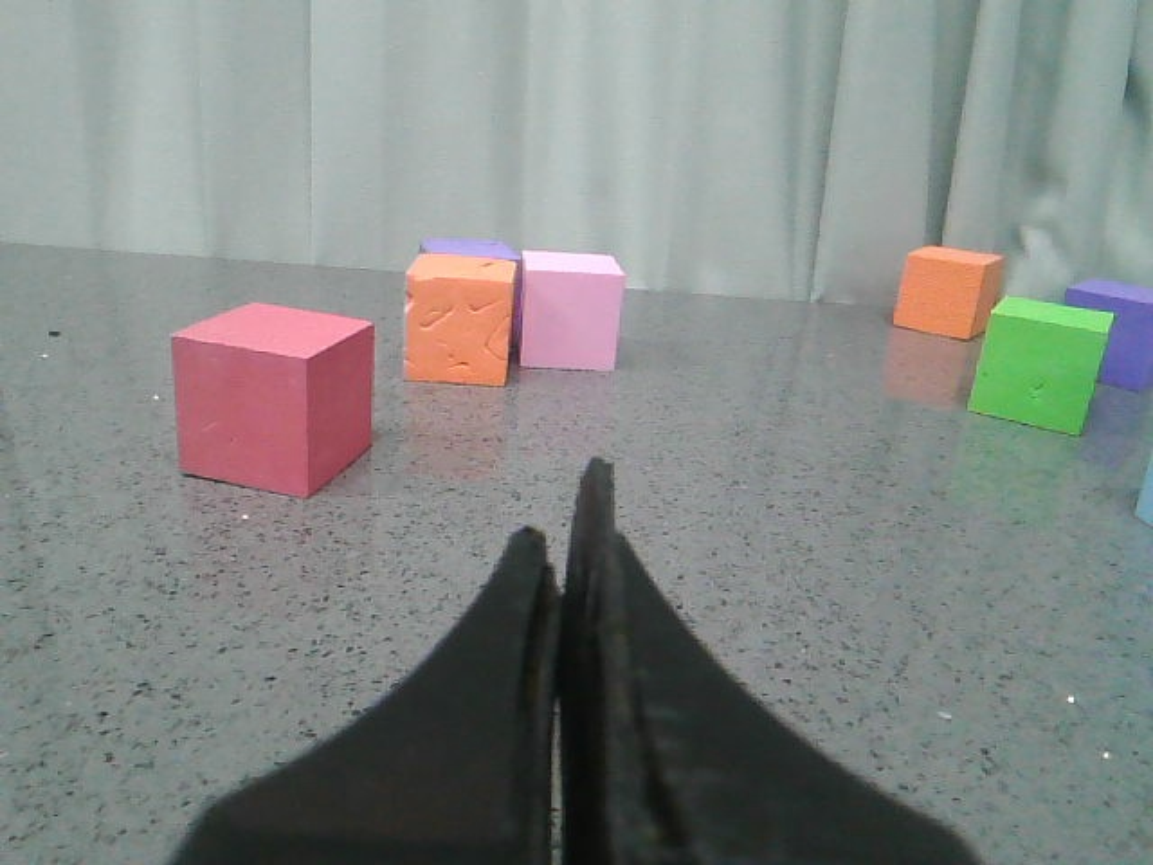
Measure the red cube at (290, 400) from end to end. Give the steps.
Actual size ~ 7.9 cm
Endpoints: (176, 395), (370, 404)
Size in the image = sqrt((370 - 176)**2 + (404 - 395)**2) = 194 px
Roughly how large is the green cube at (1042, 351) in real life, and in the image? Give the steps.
Actual size ~ 7.3 cm
Endpoints: (1026, 422), (1054, 303)
Size in the image = sqrt((1054 - 1026)**2 + (422 - 303)**2) = 122 px
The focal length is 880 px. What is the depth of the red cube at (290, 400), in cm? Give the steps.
Distance from the camera = focal length * actual size / size in the image = 880 * 7.9 / 194 = 35.8 cm
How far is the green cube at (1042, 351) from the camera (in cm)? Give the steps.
Distance from the camera = focal length * actual size / size in the image = 880 * 7.3 / 122 = 52.7 cm
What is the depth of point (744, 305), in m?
0.756
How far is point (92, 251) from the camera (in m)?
0.762
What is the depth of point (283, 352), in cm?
34.5
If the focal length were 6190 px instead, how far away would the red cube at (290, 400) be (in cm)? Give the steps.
Distance from the camera = focal length * actual size / size in the image = 6190 * 7.9 / 194 = 252.1 cm
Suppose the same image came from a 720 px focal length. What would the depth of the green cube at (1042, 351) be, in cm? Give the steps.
Distance from the camera = focal length * actual size / size in the image = 720 * 7.3 / 122 = 43.1 cm
